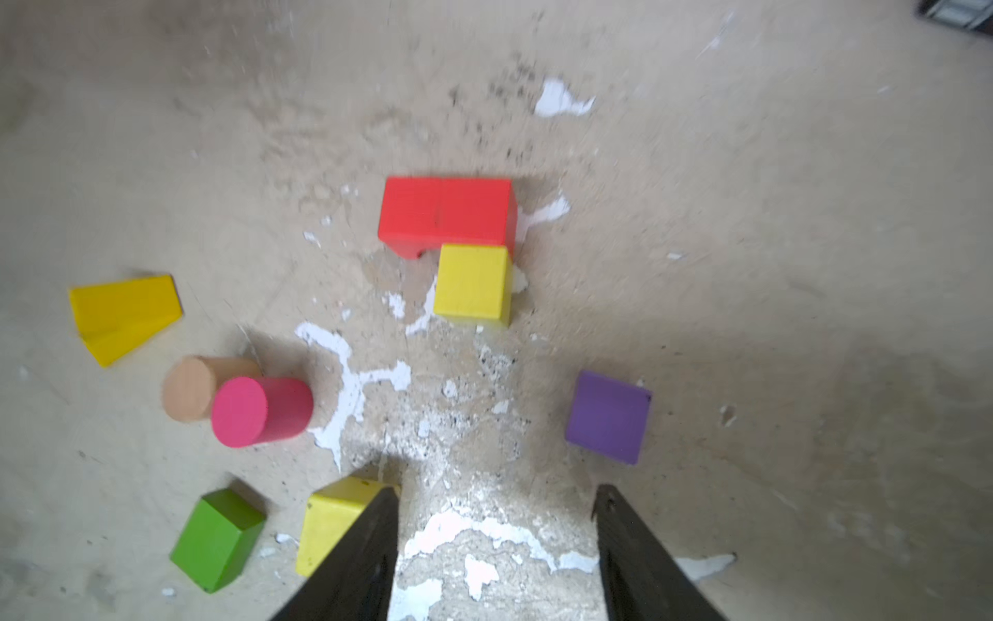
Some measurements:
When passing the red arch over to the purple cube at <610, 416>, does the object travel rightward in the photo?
yes

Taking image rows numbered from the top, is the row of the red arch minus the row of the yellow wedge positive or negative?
negative

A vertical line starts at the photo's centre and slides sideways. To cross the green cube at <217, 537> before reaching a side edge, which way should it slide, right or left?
left

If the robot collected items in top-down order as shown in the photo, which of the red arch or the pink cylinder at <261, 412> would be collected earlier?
the red arch

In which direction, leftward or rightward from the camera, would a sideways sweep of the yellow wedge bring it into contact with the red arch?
rightward

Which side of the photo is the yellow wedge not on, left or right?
right

